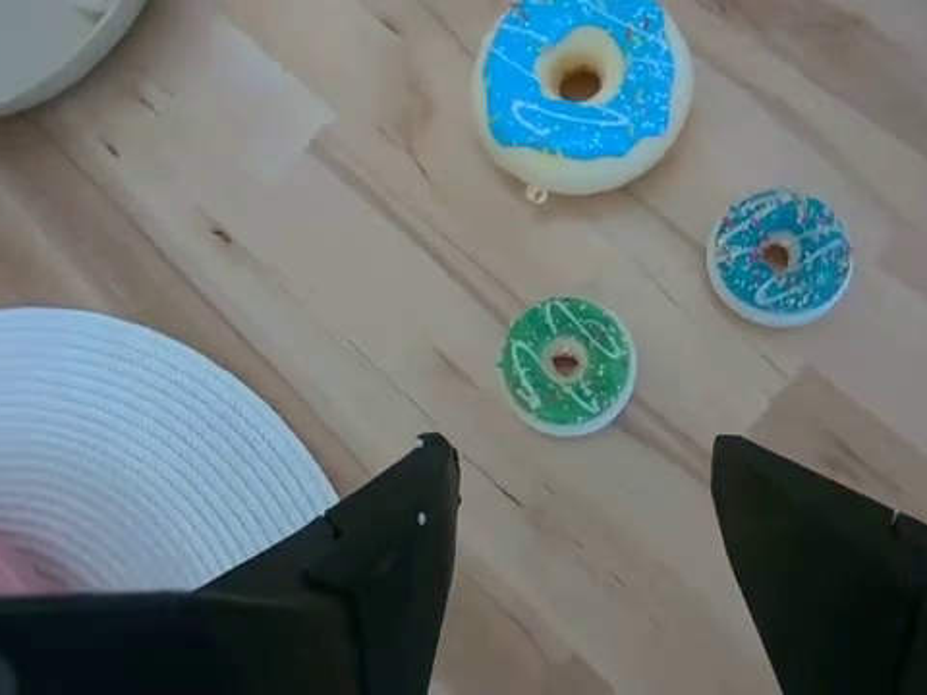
Rotate this picture by 180°. Which side is the tiny green donut at x=570, y=354 on relative to the tiny blue donut at x=781, y=263, right or left? Answer: right
Trimming the picture strip by strip from its bottom, does the tiny blue donut at x=781, y=263 survive longer than the larger blue donut at x=570, y=128? Answer: no
To hold on to the tiny blue donut at x=781, y=263 for as long as possible while panning, which way should the camera go, right or left? Answer: right
